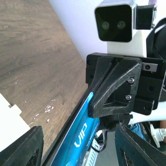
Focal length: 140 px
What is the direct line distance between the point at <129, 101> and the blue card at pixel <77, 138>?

The direct distance between the point at <129, 101> and the blue card at pixel <77, 138> works out to 3.2 inches.

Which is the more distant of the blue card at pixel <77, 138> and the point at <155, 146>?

As for the blue card at pixel <77, 138> and the point at <155, 146>, the farther away is the point at <155, 146>.

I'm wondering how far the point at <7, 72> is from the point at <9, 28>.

The actual distance between the point at <9, 28> and the point at <7, 72> is close to 5.4 inches.

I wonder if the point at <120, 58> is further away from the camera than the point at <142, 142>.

yes

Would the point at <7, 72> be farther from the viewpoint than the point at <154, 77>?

yes

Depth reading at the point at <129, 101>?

In this image, the depth of the point at <129, 101> is roughly 6.3 inches.

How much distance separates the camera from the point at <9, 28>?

The camera is separated from the point at <9, 28> by 14.1 inches.

